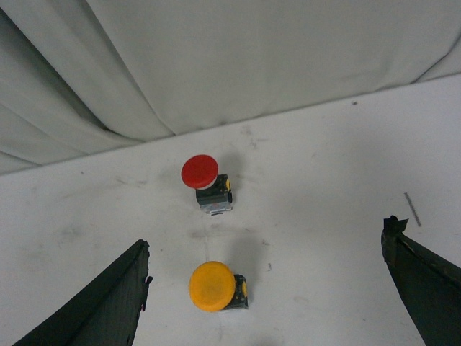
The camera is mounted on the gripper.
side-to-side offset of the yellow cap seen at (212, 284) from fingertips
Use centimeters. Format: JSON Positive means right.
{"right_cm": -2.3}
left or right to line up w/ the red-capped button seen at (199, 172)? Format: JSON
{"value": "left"}
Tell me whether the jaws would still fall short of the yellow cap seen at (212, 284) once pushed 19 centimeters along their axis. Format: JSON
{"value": false}
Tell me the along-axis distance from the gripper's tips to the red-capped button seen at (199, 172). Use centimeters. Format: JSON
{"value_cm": 17.3}
